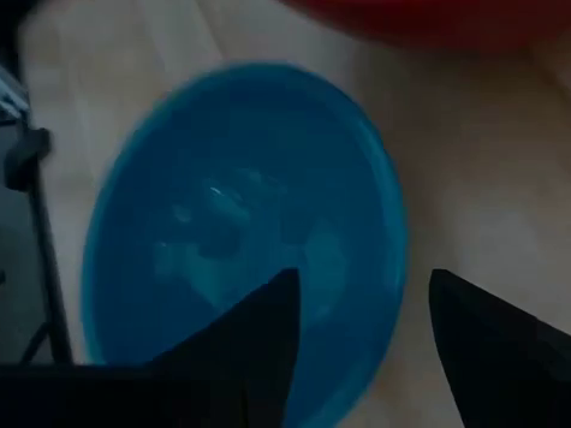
Compute the distance along the gripper's forward axis from the finger tips to the blue bowl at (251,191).
=> 92 mm from the fingertips.
In this wrist-cam shot, is the blue bowl on the left or the right side of the fingers?
=> The answer is left.
